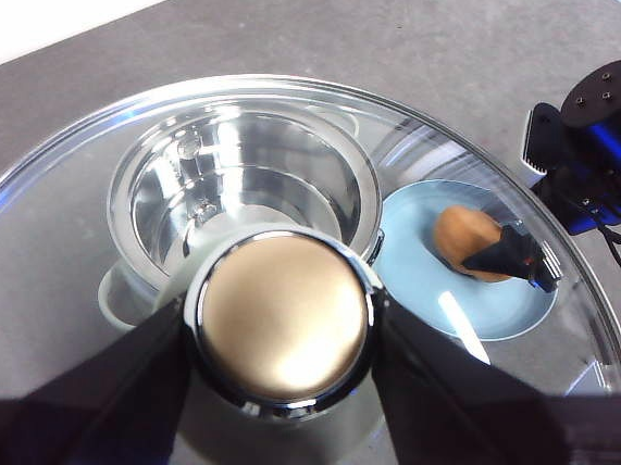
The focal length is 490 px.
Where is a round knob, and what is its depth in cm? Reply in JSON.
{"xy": [284, 301], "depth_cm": 10.7}
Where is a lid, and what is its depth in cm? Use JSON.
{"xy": [13, 313], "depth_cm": 50.6}
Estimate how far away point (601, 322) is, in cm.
16.9
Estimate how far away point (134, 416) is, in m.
0.087
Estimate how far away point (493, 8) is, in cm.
83.7
